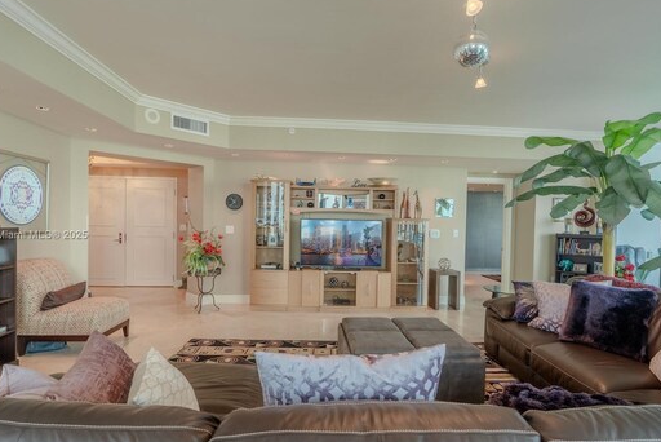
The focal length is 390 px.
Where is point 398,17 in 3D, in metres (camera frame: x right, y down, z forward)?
(0.47, -1.40, 2.75)

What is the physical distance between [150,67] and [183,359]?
108 inches

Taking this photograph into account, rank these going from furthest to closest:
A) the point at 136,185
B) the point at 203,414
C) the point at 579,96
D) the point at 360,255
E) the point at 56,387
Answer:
the point at 136,185
the point at 360,255
the point at 579,96
the point at 56,387
the point at 203,414

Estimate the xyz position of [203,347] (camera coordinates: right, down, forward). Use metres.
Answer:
(-1.30, 1.30, 4.00)

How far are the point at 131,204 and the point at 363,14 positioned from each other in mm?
6287

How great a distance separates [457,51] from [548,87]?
216 cm

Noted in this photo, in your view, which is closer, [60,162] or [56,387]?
[56,387]

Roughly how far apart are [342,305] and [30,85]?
455 centimetres

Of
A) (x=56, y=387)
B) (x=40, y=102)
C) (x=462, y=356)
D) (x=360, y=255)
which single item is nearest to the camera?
(x=56, y=387)

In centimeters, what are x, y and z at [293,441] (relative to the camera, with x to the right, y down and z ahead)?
(-8, 49, 85)

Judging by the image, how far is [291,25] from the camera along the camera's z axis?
9.49 feet

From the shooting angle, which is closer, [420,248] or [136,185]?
[420,248]

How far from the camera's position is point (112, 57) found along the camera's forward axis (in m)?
3.53

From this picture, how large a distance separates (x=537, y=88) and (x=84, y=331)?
5052 mm

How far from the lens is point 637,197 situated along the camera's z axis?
8.05ft

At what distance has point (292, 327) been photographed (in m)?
4.80

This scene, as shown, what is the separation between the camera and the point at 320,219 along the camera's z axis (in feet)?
20.4

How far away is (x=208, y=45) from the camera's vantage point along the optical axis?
3244 millimetres

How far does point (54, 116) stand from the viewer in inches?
156

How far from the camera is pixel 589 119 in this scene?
203 inches

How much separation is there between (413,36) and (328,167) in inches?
135

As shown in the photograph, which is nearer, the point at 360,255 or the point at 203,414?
the point at 203,414

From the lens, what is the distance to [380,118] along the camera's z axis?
5.28 meters
